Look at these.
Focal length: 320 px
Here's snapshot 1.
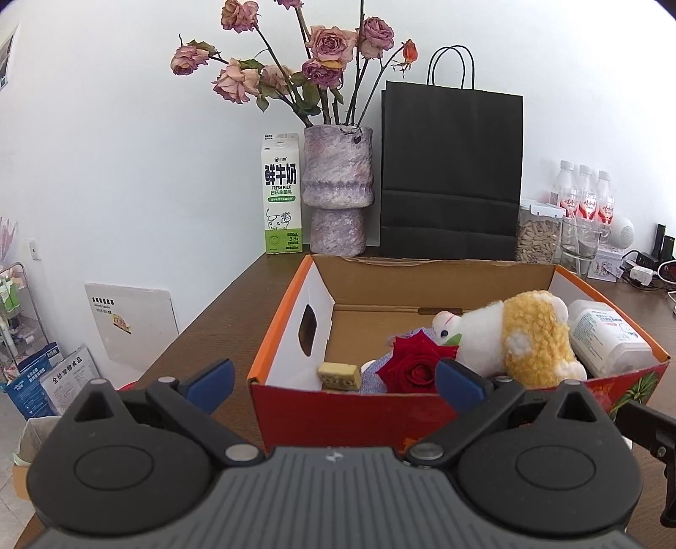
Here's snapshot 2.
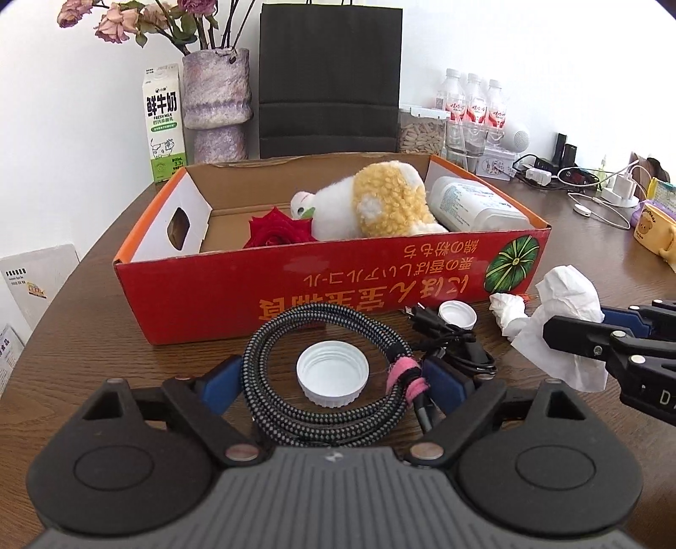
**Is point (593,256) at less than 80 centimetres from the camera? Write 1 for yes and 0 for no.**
1

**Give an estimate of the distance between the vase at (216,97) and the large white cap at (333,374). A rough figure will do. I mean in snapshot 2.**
50 centimetres

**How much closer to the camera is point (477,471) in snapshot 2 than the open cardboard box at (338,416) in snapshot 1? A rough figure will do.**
11 centimetres

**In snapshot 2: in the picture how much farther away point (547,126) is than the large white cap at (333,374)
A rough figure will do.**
49 centimetres

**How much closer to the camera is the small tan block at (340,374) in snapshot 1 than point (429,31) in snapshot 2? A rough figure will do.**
27 centimetres

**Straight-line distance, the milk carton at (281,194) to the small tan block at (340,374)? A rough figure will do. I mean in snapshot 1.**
42 centimetres

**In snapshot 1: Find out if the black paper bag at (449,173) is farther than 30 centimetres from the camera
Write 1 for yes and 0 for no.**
1

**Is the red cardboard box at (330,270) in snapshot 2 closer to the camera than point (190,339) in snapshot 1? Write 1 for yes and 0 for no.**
1

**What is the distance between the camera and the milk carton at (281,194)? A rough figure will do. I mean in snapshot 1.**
57 centimetres

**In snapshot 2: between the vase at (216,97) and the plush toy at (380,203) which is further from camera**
The vase

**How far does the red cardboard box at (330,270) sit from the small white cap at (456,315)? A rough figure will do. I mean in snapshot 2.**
11 centimetres

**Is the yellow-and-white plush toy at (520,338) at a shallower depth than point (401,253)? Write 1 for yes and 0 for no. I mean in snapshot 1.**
1

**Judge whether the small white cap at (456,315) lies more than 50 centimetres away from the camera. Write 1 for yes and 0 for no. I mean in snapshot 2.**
0

